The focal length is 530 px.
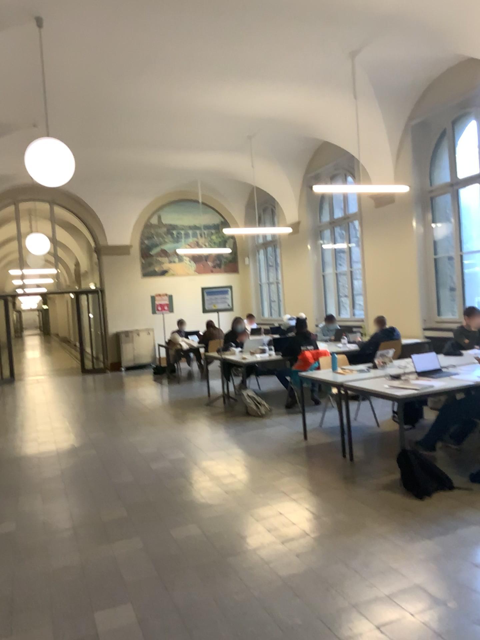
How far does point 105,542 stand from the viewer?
3479mm

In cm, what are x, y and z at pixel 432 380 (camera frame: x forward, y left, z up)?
(452, -165, -57)

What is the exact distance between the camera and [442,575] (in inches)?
111

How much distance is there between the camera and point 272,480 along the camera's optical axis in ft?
14.3

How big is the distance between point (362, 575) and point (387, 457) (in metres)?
2.02

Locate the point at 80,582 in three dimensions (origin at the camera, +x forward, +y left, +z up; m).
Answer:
(3.00, 0.90, -1.53)

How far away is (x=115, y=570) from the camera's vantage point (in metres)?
3.11

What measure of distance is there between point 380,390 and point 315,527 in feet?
4.53

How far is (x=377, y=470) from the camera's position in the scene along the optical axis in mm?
4465

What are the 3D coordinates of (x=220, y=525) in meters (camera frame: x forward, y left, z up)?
(3.61, 0.13, -1.44)

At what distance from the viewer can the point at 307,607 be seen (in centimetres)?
262

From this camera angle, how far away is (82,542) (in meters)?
3.50

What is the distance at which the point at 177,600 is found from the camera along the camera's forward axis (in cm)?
276

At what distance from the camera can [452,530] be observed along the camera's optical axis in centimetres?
331
